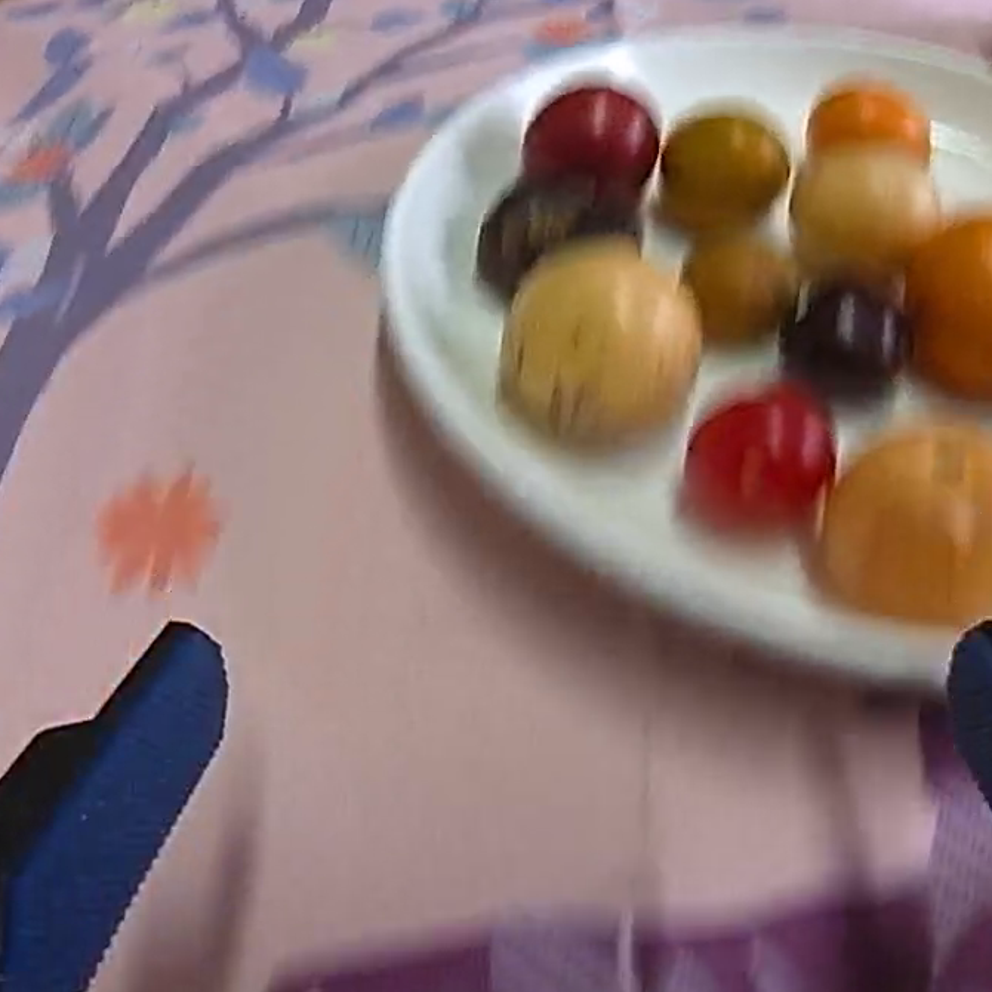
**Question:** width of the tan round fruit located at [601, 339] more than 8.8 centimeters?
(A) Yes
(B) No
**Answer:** B

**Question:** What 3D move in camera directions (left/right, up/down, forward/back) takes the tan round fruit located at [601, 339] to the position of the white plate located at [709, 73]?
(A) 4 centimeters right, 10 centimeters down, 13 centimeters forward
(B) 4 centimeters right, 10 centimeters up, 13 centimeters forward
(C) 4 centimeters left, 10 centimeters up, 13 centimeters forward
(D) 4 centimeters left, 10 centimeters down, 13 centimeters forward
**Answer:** B

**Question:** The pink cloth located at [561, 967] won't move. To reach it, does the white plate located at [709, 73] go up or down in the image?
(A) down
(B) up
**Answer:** A

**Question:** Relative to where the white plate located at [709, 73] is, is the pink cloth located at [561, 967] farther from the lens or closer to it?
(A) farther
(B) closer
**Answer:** B

